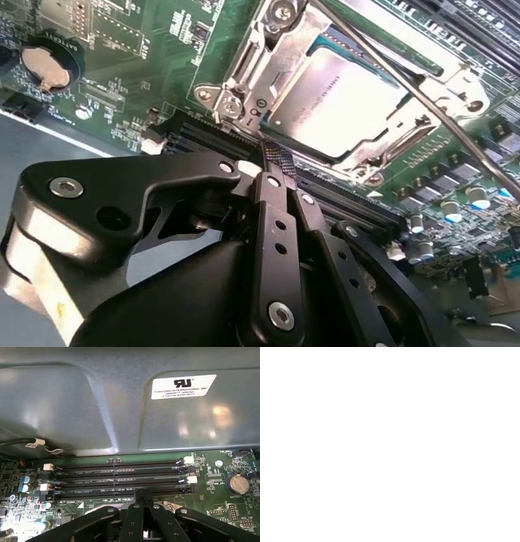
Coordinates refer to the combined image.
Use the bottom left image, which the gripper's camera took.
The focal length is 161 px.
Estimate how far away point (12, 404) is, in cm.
9.2
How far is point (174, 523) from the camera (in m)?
0.090
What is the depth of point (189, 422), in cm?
12.1
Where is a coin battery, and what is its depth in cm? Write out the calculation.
Location: (237, 483)
Edges: (230, 491), (245, 476)
Apparent size = √((245 − 230)² + (491 − 476)²) = 21 px
Actual size ≈ 2.3 cm
Depth = focal length × actual size / apparent size = 161 × 2.3 / 21 = 17.6 cm
